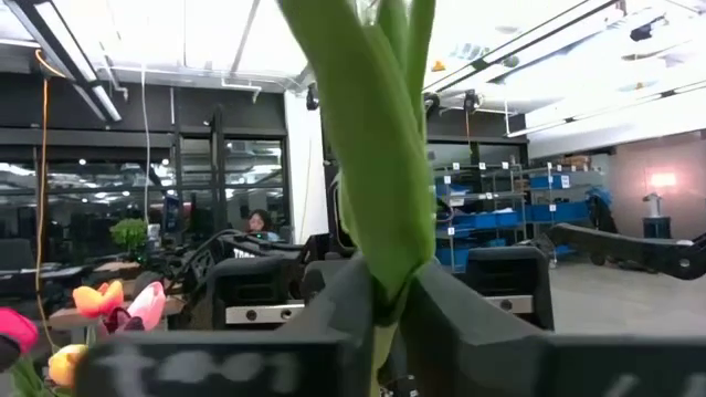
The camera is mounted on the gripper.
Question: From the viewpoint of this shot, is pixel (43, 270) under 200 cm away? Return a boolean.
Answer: False

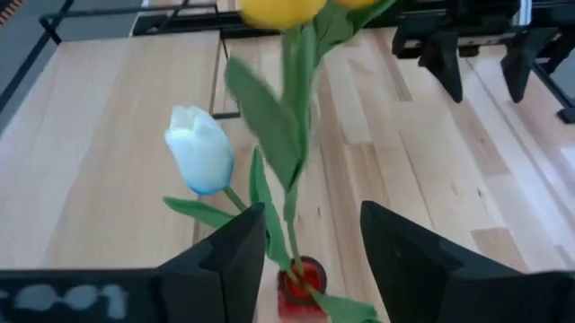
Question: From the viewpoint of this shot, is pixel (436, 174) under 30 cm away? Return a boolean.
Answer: False

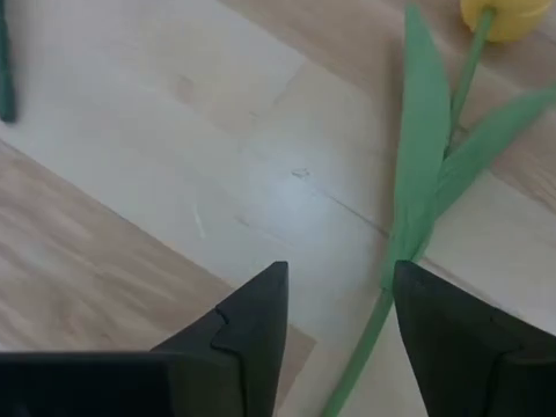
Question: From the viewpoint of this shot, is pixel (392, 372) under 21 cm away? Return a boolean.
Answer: True

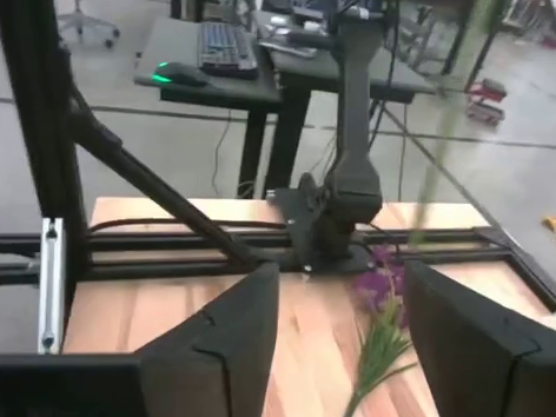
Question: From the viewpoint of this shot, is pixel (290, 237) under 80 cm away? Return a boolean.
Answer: True

